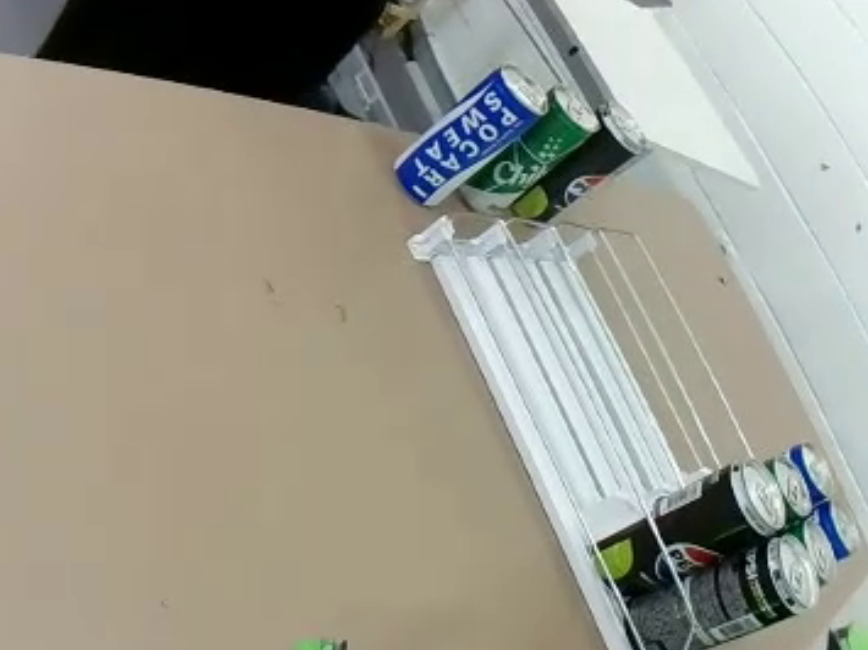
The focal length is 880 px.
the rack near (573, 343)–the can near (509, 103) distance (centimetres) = 23
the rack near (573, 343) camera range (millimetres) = 785
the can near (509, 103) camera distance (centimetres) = 65
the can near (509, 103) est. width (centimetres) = 5
